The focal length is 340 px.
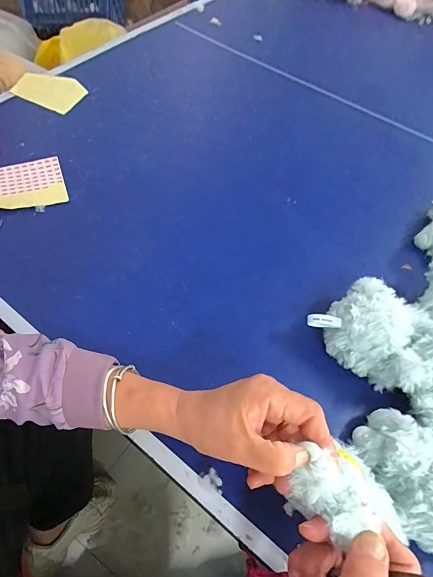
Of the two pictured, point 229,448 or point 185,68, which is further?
point 185,68

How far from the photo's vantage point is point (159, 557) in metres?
0.654

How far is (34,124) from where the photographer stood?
59.3 cm

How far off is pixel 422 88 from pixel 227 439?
3.017 ft

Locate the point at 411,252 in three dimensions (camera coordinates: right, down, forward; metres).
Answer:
(0.263, -0.035, 0.574)

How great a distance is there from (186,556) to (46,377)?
66.2cm

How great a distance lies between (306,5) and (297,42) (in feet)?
0.602

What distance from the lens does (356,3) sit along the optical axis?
1110 millimetres

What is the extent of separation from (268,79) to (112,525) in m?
0.998

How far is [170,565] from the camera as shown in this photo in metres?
0.649

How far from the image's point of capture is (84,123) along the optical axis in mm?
630

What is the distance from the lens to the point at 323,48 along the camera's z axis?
0.969m

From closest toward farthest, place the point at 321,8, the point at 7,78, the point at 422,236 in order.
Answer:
1. the point at 422,236
2. the point at 7,78
3. the point at 321,8

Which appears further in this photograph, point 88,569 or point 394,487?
point 88,569

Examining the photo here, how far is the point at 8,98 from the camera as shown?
2.004 feet

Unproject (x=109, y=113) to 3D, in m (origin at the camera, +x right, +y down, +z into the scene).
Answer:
(-0.206, -0.301, 0.654)

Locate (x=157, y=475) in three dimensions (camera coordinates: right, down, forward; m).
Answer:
(-0.151, 0.474, 0.760)

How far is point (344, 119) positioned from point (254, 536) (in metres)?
0.719

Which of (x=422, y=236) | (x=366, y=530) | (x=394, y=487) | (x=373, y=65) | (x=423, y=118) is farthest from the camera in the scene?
(x=373, y=65)

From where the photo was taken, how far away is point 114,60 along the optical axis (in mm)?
745

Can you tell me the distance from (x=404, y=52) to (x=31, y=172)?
2.959 feet

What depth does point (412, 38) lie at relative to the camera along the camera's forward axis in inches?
41.30

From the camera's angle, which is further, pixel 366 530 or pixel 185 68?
pixel 185 68
